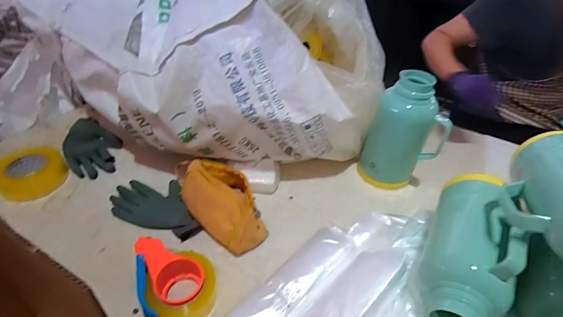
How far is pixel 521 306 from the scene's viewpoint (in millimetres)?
508

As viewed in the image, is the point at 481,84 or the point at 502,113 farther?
the point at 502,113

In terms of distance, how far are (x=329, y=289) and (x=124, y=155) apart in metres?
0.604

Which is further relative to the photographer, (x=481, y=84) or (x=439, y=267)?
(x=481, y=84)

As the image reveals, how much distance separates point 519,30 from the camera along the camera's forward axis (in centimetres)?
105.5

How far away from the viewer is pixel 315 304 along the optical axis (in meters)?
0.502

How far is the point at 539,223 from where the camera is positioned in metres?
0.417

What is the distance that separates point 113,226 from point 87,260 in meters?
0.080

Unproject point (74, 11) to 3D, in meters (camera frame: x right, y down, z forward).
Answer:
(-0.509, -0.361, 0.789)

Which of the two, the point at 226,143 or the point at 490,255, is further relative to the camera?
the point at 226,143

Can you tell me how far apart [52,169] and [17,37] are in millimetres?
788

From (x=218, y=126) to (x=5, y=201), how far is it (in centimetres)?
49.1

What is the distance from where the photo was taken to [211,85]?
0.635 metres

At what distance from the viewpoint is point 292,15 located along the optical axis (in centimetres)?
93.5

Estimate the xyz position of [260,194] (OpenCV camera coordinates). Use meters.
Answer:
(-0.048, 0.082, 0.742)

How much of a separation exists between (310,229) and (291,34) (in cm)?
39.4

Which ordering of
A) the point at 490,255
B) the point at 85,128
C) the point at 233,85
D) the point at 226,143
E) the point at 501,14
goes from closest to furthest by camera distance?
the point at 490,255 < the point at 233,85 < the point at 226,143 < the point at 85,128 < the point at 501,14

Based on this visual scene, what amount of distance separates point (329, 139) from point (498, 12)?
77.5 cm

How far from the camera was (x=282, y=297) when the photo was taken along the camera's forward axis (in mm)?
513

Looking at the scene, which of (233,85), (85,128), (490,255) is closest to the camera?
(490,255)

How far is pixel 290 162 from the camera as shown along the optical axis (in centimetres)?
80.0

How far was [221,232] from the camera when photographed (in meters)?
0.621

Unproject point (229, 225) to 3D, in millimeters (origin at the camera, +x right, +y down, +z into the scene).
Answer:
(-98, 127, 613)
